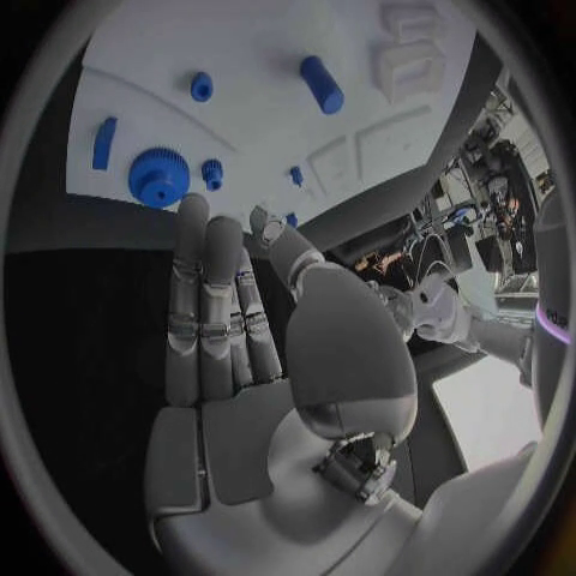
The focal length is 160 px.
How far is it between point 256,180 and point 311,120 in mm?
90

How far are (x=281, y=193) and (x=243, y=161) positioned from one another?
3.51 inches

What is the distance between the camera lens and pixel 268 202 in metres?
0.24

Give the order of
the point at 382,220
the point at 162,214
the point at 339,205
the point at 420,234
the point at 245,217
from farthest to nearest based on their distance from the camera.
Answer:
the point at 420,234, the point at 382,220, the point at 339,205, the point at 245,217, the point at 162,214

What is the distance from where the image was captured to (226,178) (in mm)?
160

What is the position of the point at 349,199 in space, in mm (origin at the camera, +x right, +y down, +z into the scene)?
(148, -158, 323)

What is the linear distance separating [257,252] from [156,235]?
271 millimetres

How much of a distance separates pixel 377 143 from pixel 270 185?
0.15 meters

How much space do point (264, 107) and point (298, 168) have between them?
9.3 cm

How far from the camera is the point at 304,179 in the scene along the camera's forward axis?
20.9 centimetres

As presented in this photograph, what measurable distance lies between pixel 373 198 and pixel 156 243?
0.47 meters

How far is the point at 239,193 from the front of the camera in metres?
0.20

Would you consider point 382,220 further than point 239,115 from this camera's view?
Yes

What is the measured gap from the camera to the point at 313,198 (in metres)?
0.27

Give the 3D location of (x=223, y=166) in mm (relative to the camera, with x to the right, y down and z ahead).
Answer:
(-62, -102, 144)

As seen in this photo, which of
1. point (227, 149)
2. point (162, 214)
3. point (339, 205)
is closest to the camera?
point (227, 149)

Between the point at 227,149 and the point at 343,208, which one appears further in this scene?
the point at 343,208

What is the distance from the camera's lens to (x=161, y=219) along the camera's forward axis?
0.18 metres

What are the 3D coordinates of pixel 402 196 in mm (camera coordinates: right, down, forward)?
(346, -214, 365)

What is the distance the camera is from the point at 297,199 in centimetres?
25.7

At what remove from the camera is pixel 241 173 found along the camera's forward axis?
0.534 feet

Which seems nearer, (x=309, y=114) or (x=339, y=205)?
(x=309, y=114)

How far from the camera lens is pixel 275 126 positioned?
118 mm
